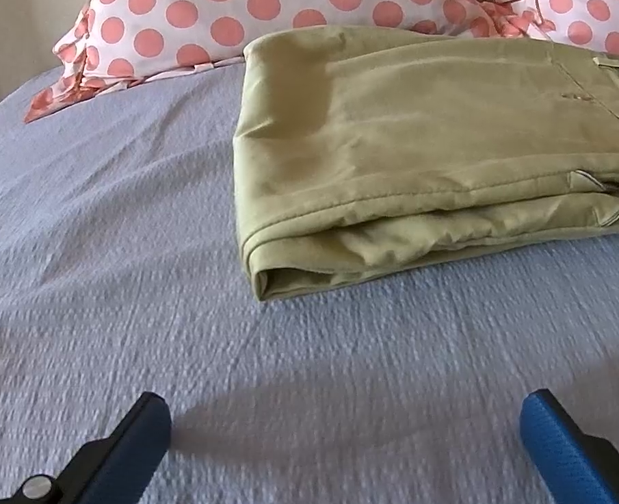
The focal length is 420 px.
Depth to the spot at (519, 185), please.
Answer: 13.8 centimeters.
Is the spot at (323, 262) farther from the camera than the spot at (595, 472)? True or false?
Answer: True.
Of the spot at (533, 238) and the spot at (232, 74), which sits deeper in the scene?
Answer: The spot at (232, 74).
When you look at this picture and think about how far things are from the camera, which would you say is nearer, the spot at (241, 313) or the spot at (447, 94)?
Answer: The spot at (241, 313).
